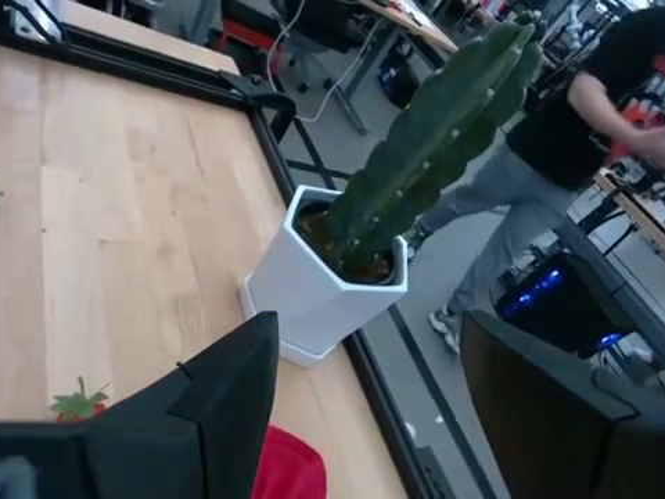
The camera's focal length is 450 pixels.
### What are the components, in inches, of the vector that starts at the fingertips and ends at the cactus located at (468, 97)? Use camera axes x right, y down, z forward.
3.6, -5.0, 8.2

